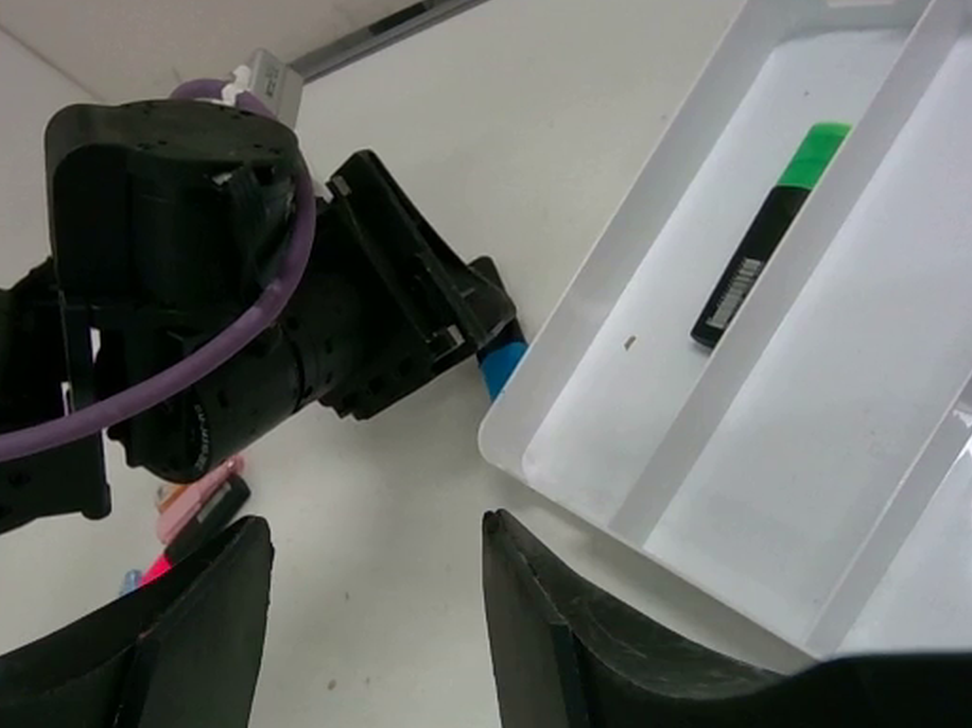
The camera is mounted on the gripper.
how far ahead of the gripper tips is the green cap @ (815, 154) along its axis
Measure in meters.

0.21 meters

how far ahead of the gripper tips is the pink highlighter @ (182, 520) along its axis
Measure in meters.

0.21 meters

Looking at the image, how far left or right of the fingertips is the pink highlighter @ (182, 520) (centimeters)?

left by 15 centimeters

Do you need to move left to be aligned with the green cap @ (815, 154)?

nope

